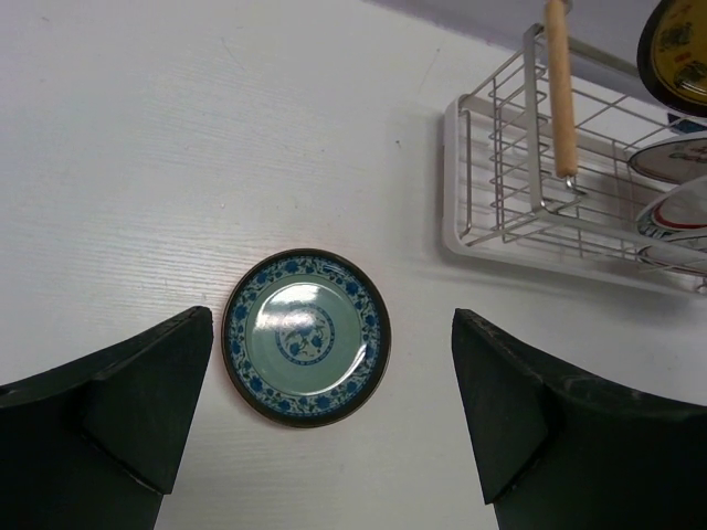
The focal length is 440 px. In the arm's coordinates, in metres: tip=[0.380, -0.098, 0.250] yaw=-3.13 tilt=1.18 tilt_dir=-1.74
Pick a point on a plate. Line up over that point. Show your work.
Plate: pixel (305, 337)
Spot straight below the gripper: (232, 354)
Gap right in the image ≈ 0.062 m
Gap up in the image ≈ 0.017 m
Image right, in the arm's axes = (cos(yaw), sin(yaw)) = (cos(-3.13), sin(-3.13)) = (-1.000, -0.012)
Image up, in the arm's axes = (-sin(yaw), cos(yaw)) = (0.012, -1.000)
Move = gap right * image right + gap up * image up = 0.062 * (-1.000, -0.012) + 0.017 * (0.012, -1.000) = (-0.062, -0.018) m
Target = tip + move = (0.380, -0.098) + (-0.062, -0.018) = (0.318, -0.116) m
Length of the move = sqrt((-0.062)^2 + (-0.018)^2) = 0.065 m
Lined up already (within 0.02 m)? 0.065 >= 0.02, so no
